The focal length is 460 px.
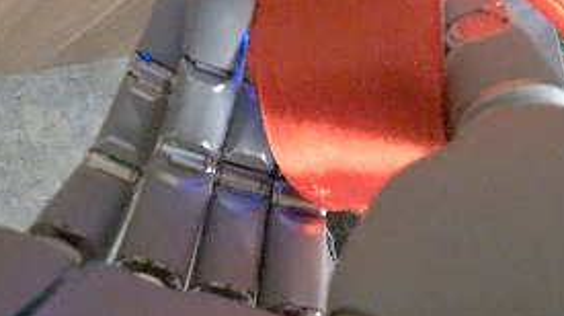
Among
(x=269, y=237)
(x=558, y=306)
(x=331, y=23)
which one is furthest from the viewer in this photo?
(x=269, y=237)

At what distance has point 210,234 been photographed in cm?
10.9

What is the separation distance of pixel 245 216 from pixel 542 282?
7.6 centimetres

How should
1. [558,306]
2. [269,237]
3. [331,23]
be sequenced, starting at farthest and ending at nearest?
[269,237], [331,23], [558,306]

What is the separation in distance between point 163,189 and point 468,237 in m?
0.071

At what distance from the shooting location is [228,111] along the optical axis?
0.114 meters

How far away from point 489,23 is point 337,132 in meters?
0.037

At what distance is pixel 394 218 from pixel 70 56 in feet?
1.855

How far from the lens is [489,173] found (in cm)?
5.6

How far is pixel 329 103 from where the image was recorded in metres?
0.099

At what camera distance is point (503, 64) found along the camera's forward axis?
8.3cm

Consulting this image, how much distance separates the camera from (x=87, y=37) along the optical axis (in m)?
0.500

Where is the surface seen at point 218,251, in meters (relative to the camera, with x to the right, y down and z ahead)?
(-0.015, 0.021, 0.107)

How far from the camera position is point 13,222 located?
1.614 feet

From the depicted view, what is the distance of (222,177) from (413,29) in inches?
2.17

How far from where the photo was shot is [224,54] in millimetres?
110

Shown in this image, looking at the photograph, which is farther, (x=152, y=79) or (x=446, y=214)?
(x=152, y=79)

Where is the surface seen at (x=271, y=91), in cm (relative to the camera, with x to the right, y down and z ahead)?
(-0.2, -1.4, 10.6)

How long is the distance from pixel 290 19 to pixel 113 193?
0.053m

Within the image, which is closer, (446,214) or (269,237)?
(446,214)

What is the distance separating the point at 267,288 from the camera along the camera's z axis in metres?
0.110

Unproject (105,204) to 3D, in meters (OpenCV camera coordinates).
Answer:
(-0.038, 0.010, 0.100)
